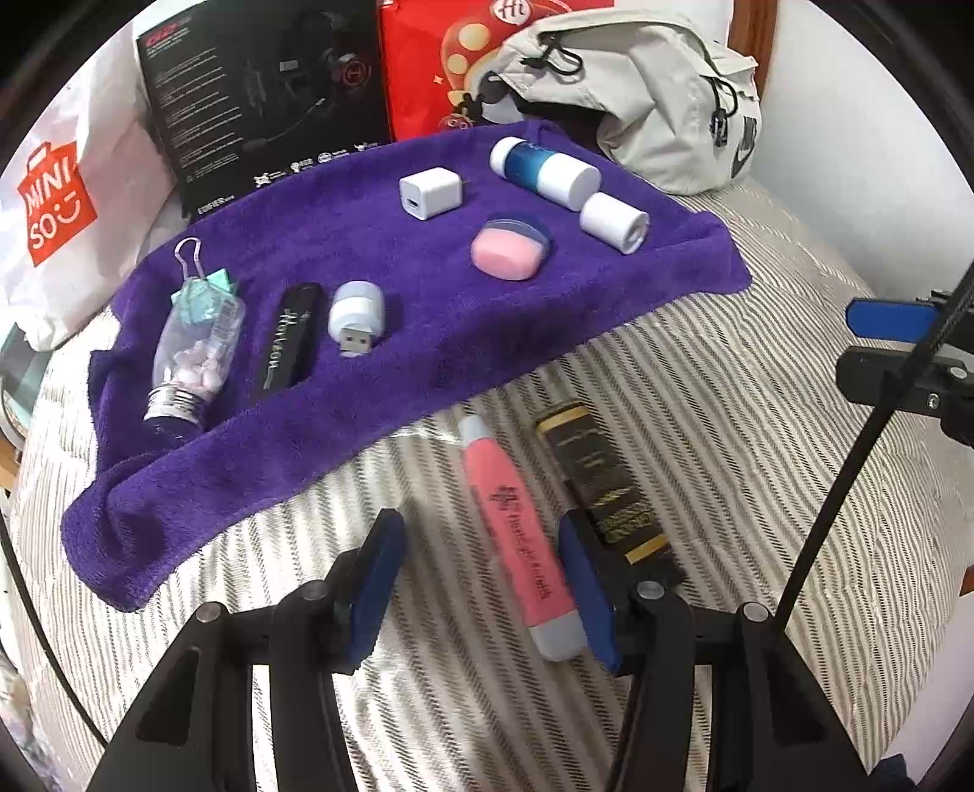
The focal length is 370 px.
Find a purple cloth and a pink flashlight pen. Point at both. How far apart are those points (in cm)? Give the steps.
Purple cloth: at (464, 331), depth ≈ 12.1 cm
Pink flashlight pen: at (536, 576), depth ≈ 11.0 cm
Offset across the image ≈ 8.2 cm
Depth offset = 12.1 − 11.0 = 1.1 cm
Distance = √(offset across the image² + depth offset²) = √(8.2² + 1.1²) = 8.3 cm
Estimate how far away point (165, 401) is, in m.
0.112
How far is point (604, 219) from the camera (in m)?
0.180
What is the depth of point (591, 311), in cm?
14.5
